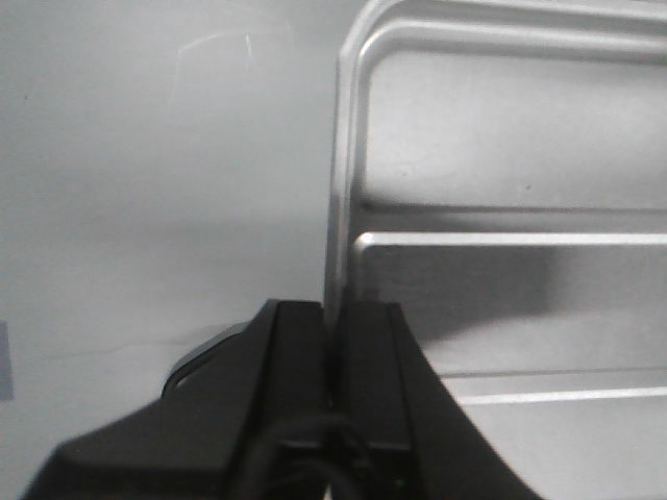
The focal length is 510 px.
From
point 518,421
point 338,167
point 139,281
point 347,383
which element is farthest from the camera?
point 139,281

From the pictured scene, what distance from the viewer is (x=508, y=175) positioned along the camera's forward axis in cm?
14.3

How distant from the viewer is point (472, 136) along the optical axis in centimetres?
14.0

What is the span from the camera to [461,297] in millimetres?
142

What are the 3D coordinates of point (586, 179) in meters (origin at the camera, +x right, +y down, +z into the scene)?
(0.074, -0.013, 0.145)

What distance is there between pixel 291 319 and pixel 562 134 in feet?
0.30

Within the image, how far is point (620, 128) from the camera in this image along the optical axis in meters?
0.14

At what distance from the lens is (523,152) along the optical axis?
142mm

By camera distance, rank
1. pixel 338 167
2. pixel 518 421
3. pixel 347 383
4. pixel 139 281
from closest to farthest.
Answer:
pixel 347 383, pixel 338 167, pixel 518 421, pixel 139 281

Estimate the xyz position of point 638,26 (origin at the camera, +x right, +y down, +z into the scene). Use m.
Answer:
(0.079, -0.050, 0.130)

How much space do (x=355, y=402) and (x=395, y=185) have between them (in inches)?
2.90

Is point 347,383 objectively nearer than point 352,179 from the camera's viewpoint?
Yes

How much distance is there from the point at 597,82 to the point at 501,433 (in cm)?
10.4

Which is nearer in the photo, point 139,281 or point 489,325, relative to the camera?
point 489,325

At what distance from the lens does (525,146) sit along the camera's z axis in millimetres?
141

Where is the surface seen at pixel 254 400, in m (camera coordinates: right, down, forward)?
(-0.010, 0.025, 0.075)

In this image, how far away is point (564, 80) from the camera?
138 millimetres

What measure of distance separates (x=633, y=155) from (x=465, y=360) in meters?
0.07

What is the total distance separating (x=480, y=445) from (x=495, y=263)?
0.08 metres

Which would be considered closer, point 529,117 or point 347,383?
point 347,383

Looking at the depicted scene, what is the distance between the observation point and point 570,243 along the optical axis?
14.3cm

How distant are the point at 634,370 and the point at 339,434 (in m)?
0.13

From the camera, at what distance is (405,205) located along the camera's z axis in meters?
0.14
